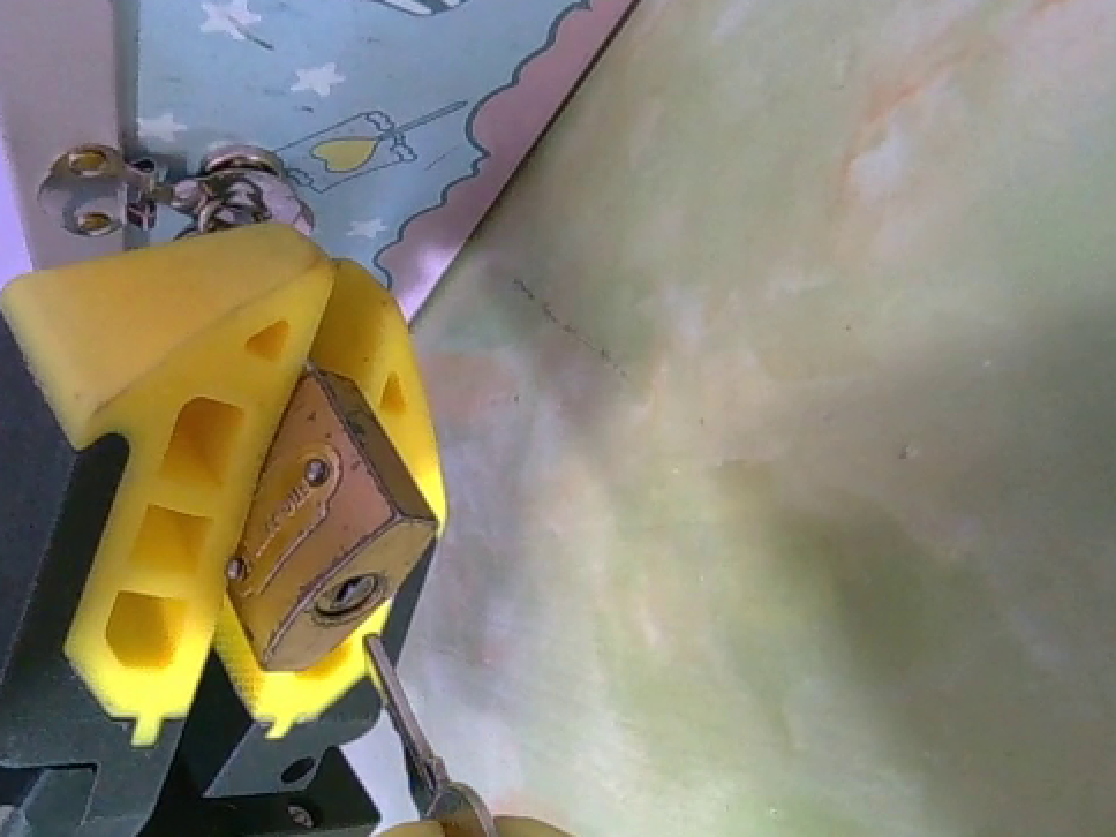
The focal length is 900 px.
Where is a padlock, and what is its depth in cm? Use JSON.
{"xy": [323, 531], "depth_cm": 10.6}
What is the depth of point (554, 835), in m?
0.09
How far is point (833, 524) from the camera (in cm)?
8.8
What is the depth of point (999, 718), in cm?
7.3
